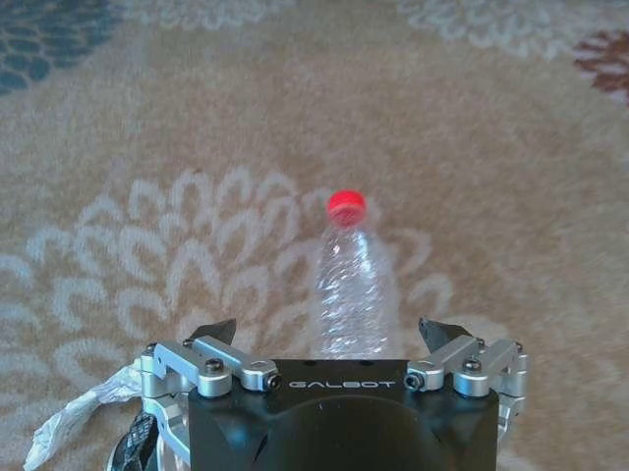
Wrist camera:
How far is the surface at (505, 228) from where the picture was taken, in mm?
357 mm
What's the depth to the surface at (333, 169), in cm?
39.7 cm
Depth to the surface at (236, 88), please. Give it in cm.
47.3 cm
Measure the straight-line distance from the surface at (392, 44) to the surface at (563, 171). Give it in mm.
288 mm
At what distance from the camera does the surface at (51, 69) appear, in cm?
49.1 cm
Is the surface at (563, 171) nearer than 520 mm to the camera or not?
yes
